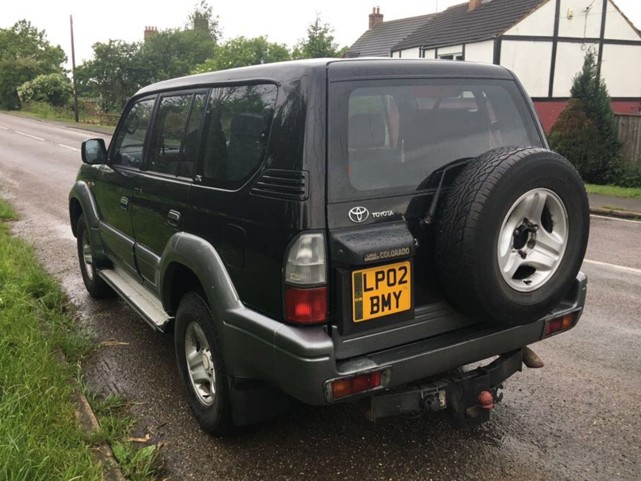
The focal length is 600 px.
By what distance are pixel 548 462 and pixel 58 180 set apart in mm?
13739

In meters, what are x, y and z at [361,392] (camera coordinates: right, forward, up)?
(0.18, 2.58, -0.66)

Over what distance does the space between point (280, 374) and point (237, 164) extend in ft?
3.44

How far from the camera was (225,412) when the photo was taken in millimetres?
3109

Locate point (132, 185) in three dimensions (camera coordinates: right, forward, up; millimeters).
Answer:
(-1319, 4190, 383)

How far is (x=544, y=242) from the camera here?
113 inches

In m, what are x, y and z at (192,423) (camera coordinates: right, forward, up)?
(-0.75, 3.49, -1.07)

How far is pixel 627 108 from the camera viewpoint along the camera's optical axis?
27118mm

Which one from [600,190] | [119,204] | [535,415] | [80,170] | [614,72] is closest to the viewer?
[535,415]

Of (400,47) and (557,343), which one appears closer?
(557,343)

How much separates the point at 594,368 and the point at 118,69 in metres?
48.1

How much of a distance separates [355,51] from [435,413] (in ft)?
113

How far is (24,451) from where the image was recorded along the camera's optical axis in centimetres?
263

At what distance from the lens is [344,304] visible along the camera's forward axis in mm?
2526

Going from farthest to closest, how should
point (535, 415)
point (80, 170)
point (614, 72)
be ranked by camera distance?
point (614, 72) → point (80, 170) → point (535, 415)

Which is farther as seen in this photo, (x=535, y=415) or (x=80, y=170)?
(x=80, y=170)

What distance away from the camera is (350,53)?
34.3m

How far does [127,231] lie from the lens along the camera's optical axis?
4406 millimetres

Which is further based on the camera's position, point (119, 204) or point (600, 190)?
point (600, 190)

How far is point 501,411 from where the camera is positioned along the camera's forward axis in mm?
3582

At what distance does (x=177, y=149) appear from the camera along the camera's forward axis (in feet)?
11.8

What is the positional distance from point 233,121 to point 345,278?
1.10 metres

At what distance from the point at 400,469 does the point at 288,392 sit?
81 cm
